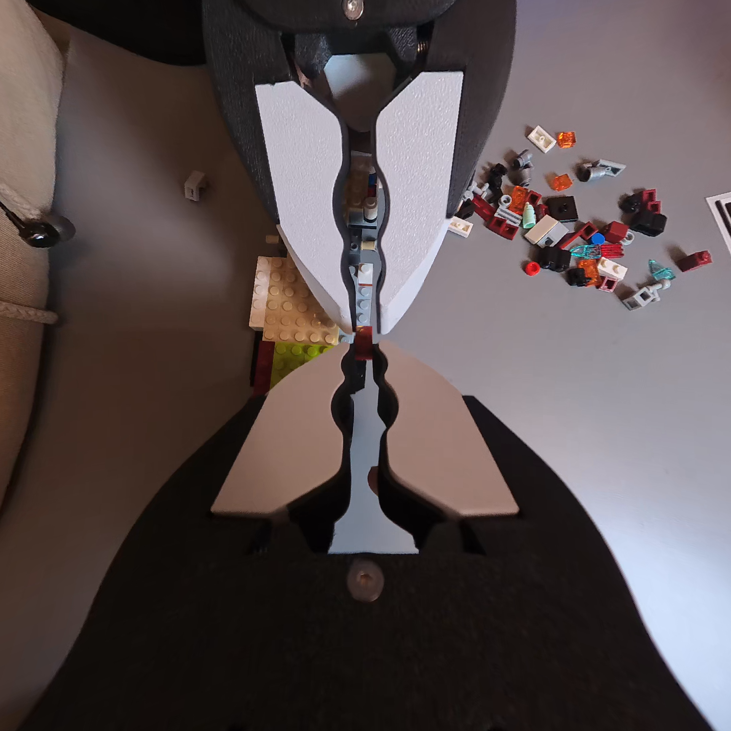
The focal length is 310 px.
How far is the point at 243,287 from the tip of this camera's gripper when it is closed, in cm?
9.5

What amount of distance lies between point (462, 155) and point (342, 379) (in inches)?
3.35

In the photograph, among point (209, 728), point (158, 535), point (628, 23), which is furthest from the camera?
point (628, 23)

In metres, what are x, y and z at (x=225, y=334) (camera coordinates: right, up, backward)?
(-0.084, 0.019, -0.184)

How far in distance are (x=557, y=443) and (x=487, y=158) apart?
0.18 meters

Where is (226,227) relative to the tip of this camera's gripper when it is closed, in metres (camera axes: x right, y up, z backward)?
(-0.087, 0.079, -0.050)

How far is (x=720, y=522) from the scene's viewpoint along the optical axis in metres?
0.17

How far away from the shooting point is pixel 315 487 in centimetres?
6.8

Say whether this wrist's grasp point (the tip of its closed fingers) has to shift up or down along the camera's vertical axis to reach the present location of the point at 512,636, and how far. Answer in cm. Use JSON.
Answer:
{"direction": "down", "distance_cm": 4.7}

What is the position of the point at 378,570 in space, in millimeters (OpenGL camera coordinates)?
(2, -34, -51)

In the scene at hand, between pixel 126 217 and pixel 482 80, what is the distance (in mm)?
213

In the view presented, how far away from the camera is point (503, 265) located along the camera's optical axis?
0.19 m

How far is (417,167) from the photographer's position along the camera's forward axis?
10.5cm

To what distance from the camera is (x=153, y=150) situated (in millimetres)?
202

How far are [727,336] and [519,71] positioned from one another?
8.42 inches

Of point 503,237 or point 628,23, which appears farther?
point 628,23

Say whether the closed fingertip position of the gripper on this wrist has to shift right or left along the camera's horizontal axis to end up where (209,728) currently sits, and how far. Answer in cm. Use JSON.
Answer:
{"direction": "left", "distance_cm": 1.8}

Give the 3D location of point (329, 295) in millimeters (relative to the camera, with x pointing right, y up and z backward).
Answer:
(-15, 29, -129)

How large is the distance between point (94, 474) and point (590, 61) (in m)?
0.41

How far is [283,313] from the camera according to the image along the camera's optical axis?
16.5 centimetres

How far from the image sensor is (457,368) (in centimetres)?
18.0

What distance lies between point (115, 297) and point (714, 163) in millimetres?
387

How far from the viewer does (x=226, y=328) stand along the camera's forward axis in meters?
0.18

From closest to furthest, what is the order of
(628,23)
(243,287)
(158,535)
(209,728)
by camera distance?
1. (209,728)
2. (158,535)
3. (243,287)
4. (628,23)

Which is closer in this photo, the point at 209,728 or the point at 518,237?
the point at 209,728

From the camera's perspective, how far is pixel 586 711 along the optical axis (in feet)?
0.12

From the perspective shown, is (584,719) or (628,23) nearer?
(584,719)
